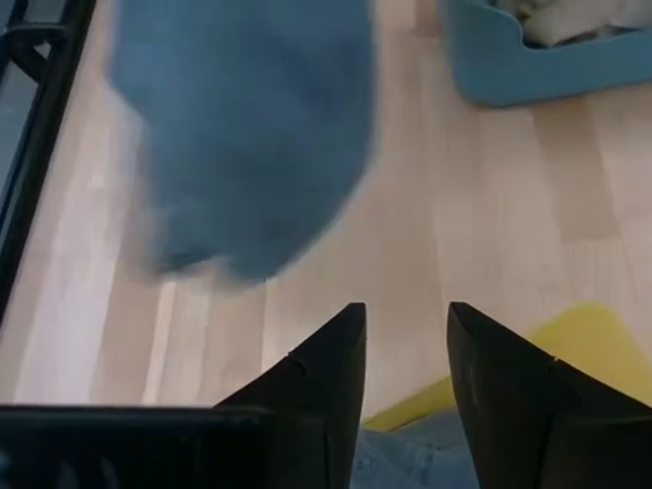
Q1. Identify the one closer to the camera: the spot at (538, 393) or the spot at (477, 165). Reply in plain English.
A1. Going with the spot at (538, 393).

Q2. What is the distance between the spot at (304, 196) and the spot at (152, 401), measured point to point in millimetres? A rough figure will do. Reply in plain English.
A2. They're about 206 mm apart.

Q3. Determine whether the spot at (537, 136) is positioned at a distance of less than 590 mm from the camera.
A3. yes

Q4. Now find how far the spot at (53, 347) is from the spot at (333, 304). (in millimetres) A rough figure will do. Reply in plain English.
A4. Somewhere around 244 mm.

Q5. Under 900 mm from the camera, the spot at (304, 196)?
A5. yes

